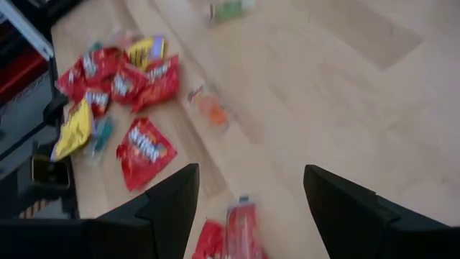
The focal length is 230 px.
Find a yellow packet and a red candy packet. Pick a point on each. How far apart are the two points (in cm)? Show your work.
Yellow packet: pixel (77, 126), depth ≈ 31.6 cm
Red candy packet: pixel (130, 78), depth ≈ 31.5 cm
Difference across the image ≈ 9.9 cm
Depth difference = 31.6 − 31.5 = 0.1 cm
Distance = √(difference across the image² + depth difference²) = √(9.9² + 0.1²) = 9.9 cm
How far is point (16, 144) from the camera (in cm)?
185.9
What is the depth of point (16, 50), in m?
0.53
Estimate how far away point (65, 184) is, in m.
0.30
